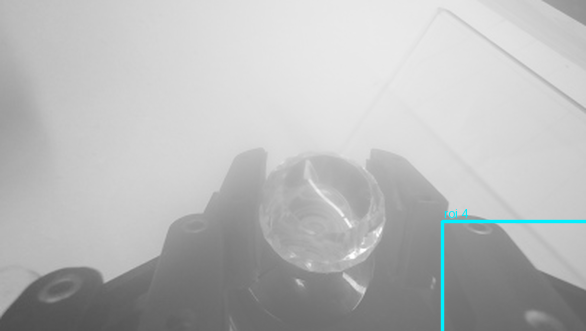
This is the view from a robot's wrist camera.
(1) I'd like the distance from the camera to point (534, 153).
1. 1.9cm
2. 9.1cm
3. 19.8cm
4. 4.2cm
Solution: 3
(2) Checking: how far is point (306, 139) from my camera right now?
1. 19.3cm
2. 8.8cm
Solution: 1
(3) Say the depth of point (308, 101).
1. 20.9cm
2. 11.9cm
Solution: 1
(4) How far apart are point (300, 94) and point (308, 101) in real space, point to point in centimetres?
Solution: 0.8cm
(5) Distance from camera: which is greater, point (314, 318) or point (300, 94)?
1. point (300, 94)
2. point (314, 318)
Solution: 1
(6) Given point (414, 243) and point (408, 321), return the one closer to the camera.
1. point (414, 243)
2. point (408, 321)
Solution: 1
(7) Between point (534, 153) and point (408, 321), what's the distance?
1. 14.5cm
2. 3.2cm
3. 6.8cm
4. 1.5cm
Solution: 1
